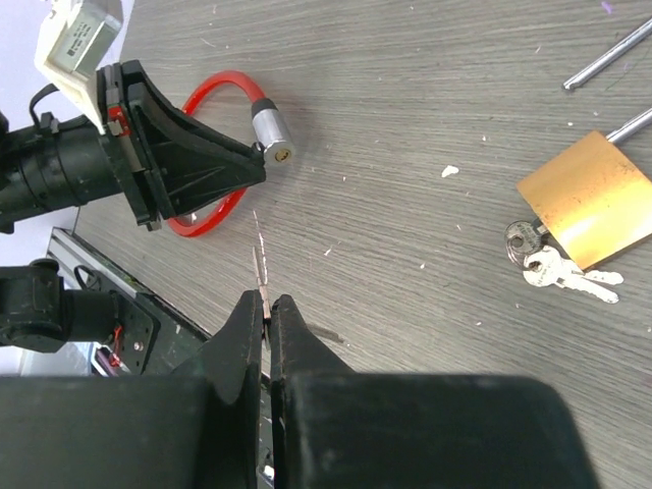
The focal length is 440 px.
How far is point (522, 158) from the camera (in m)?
0.25
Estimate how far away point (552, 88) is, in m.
0.24
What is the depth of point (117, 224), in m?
0.60
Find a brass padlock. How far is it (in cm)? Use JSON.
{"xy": [596, 194], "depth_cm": 20.9}
